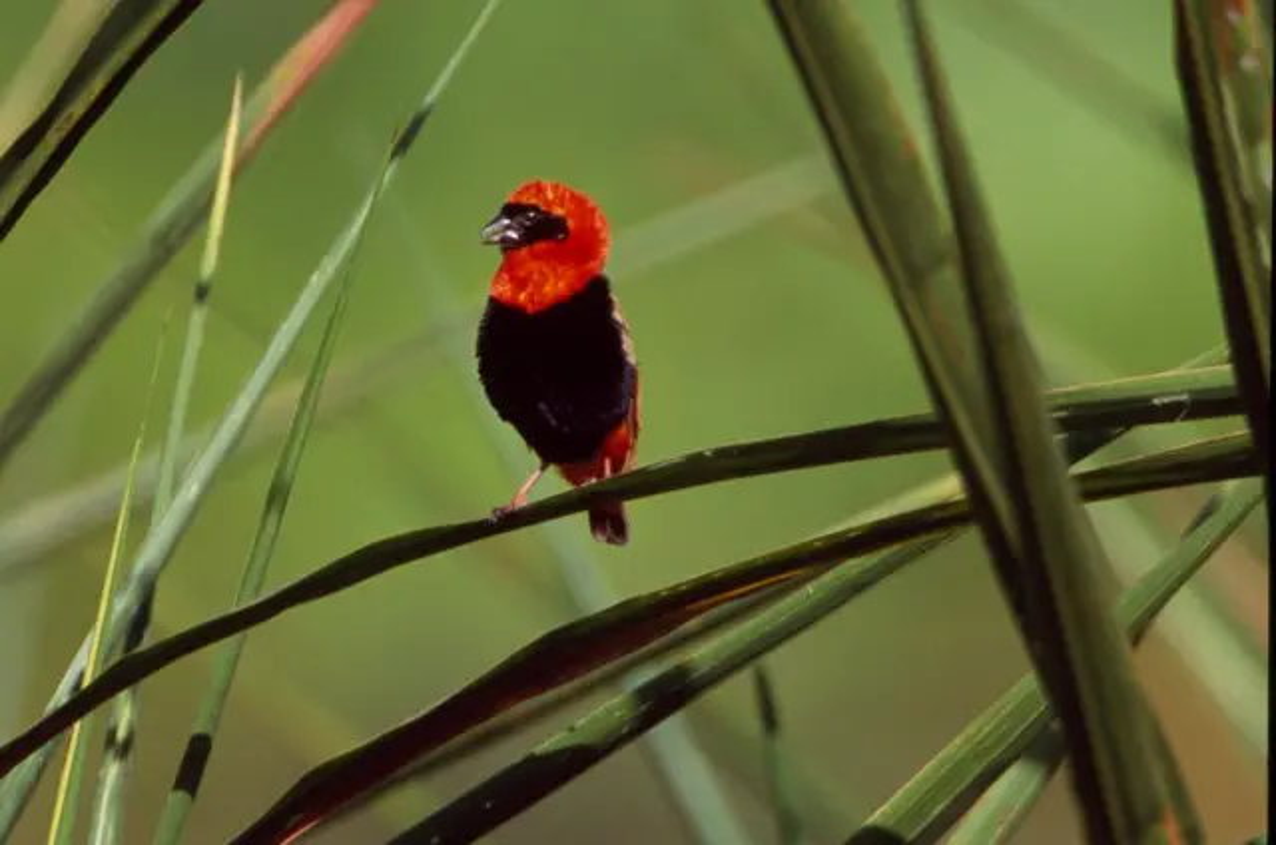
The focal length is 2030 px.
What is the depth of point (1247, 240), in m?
0.342
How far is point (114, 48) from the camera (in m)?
0.410
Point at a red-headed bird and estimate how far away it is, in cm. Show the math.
Location: (561, 345)
Edge pixels: (533, 182), (597, 537)
Size in pixels = sqrt((597 - 533)^2 + (537 - 182)^2) = 361 px
Real size ≈ 10.8 cm
Depth = focal length * real size / size in pixels = 2030 * 10.8 / 361 = 60.7 cm
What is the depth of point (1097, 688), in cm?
34.0
